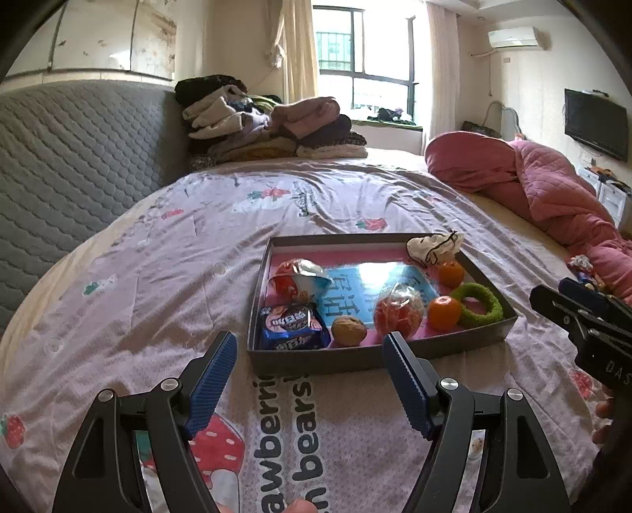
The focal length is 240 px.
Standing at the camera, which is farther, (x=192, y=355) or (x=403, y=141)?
(x=403, y=141)

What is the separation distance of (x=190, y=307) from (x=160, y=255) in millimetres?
177

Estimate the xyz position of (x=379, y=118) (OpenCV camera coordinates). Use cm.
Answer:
(84.2, -192.9, 256.1)

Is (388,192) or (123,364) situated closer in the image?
(123,364)

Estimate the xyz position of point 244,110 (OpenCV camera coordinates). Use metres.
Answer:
(-0.391, -0.926, 1.145)

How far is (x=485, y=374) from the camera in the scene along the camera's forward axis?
0.188 meters

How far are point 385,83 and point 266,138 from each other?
2795mm

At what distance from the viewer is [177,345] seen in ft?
0.774

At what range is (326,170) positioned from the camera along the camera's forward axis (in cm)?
82.1

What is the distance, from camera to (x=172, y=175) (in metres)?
0.968

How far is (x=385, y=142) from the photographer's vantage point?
8.458ft

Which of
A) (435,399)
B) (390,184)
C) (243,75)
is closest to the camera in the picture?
(435,399)

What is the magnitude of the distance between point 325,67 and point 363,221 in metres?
3.374

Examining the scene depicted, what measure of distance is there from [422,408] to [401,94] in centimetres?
394.6

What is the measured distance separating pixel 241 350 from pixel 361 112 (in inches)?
128.92

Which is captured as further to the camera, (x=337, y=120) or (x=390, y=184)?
(x=337, y=120)

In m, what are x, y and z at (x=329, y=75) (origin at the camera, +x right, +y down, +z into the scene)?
(0.240, -2.703, 2.569)

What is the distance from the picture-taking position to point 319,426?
0.167 meters

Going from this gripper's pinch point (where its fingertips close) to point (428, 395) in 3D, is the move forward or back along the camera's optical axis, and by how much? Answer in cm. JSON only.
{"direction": "back", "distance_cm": 6.4}

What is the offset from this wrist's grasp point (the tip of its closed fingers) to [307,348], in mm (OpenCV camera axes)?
(-4, 37, 86)

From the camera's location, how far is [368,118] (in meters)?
2.601

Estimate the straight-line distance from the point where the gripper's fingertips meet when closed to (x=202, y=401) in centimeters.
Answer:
7.2

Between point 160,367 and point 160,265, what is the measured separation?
217 millimetres

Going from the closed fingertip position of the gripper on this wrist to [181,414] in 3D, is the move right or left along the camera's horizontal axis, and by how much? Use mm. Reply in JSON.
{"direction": "left", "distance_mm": 43}

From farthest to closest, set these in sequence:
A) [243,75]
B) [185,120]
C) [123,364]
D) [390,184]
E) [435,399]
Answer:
[243,75], [185,120], [390,184], [123,364], [435,399]

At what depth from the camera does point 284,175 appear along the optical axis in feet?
2.587

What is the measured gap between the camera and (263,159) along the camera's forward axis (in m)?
1.163
